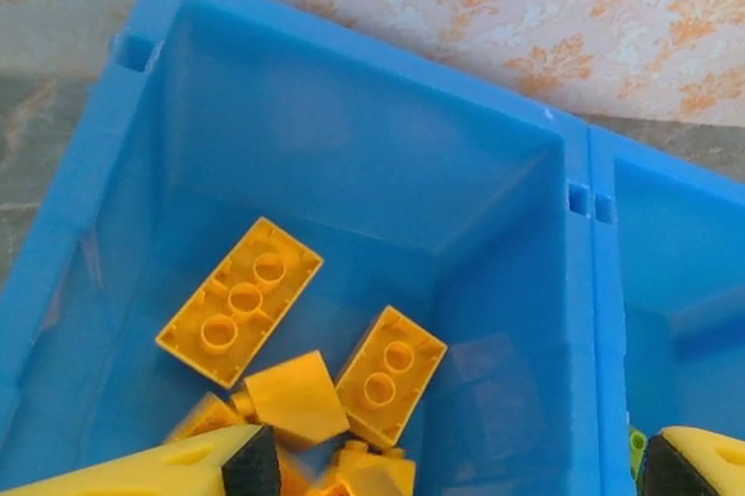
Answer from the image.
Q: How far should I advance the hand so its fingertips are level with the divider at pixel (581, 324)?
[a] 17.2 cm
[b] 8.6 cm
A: [b]
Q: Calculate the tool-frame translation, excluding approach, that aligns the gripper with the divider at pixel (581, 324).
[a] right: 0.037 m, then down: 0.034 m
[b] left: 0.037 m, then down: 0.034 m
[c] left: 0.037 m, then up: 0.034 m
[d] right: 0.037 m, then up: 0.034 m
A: [a]
